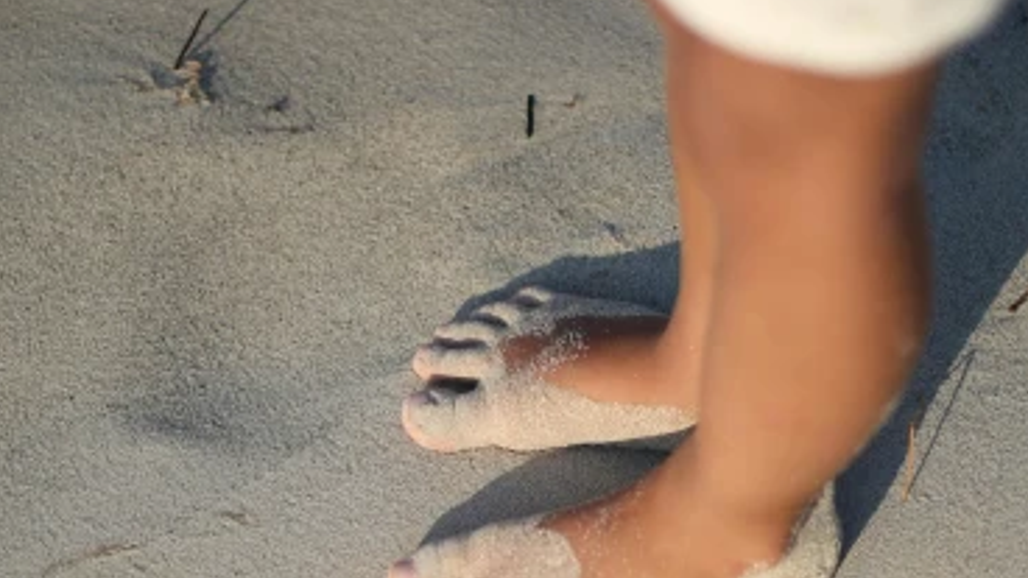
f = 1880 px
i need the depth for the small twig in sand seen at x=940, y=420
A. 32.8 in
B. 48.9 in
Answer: A. 32.8 in
